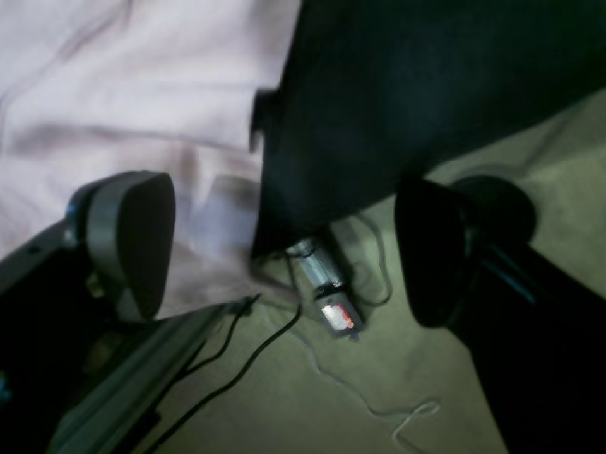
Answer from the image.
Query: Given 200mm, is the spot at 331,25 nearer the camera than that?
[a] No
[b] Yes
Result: b
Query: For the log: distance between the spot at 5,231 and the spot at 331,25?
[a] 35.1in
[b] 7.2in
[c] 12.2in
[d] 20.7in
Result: b
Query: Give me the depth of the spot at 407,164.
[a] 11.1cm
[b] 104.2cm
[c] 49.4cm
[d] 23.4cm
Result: a
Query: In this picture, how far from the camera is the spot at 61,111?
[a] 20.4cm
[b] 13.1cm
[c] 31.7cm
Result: b
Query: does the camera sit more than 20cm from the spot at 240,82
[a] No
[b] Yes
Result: a
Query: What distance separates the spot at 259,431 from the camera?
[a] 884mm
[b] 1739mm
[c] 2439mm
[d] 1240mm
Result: d
